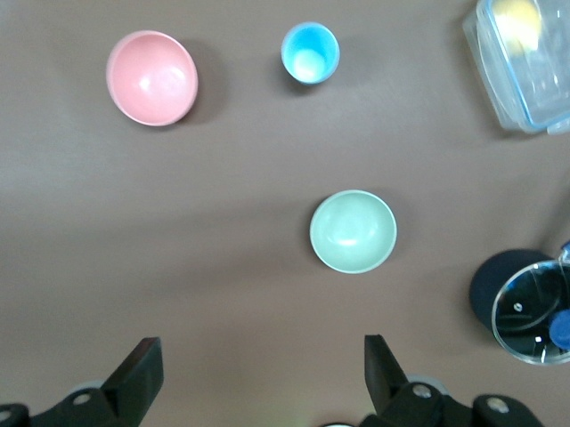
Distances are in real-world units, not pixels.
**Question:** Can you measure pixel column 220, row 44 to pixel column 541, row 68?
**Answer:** Approximately 19.0 inches.

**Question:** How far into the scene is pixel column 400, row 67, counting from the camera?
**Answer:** Approximately 21.3 inches.

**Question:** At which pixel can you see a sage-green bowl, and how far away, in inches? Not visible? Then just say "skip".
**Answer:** column 354, row 231, 23.4 inches

